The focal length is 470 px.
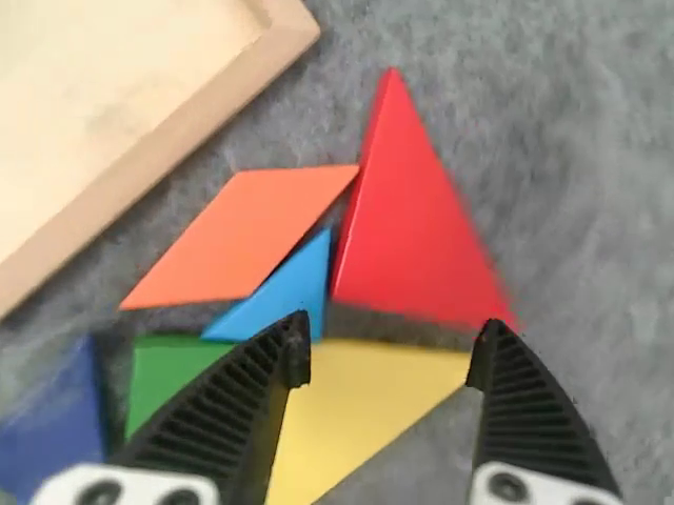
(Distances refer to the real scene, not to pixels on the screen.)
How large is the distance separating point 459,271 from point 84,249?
0.368 ft

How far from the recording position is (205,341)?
13.9 centimetres

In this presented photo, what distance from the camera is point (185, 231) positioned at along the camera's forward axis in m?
0.132

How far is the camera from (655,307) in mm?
187

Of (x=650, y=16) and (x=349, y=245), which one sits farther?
(x=650, y=16)

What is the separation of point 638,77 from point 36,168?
0.640 ft

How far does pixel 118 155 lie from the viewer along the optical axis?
12.8 centimetres

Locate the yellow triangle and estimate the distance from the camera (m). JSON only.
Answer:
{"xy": [353, 404], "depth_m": 0.152}

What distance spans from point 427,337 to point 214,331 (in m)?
0.071

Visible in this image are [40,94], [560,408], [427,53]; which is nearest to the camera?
[560,408]

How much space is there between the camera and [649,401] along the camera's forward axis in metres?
0.194

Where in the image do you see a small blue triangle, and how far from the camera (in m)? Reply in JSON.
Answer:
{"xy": [279, 300], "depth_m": 0.140}

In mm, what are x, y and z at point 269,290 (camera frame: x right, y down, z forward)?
(-23, 11, 139)

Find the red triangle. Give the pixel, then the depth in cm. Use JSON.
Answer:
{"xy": [405, 237], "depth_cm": 14.8}

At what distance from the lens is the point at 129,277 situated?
0.445ft

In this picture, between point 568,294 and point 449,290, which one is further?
point 568,294

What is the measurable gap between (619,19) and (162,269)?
6.76 inches

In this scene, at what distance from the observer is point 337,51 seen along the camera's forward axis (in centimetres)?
14.2

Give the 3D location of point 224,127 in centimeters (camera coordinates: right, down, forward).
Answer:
(-3.5, -3.6, 13.6)

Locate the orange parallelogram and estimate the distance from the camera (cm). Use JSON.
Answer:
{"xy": [243, 237], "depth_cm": 13.6}

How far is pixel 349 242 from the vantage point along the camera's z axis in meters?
0.143
